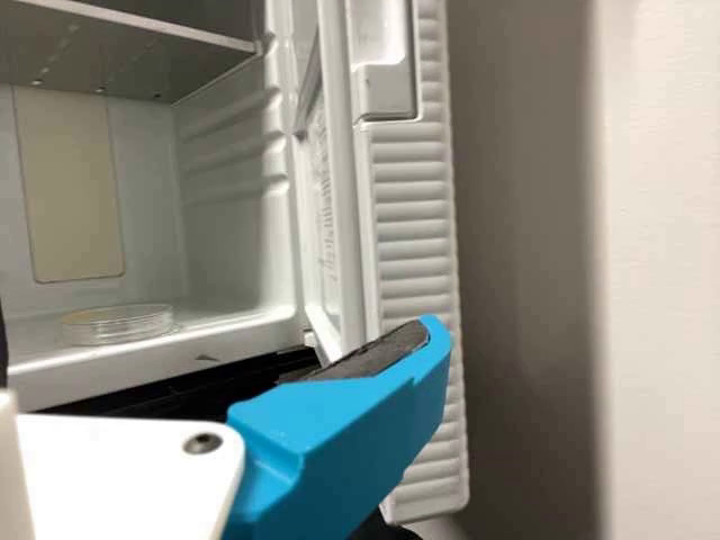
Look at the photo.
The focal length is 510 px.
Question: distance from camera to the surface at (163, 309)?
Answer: Around 46.2 cm

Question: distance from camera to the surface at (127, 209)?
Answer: Around 67.0 cm

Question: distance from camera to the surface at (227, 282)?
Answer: Around 61.9 cm

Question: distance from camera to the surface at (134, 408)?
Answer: Around 41.3 cm

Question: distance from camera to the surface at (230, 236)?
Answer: Around 60.3 cm

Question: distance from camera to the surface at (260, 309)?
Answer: Around 55.3 cm

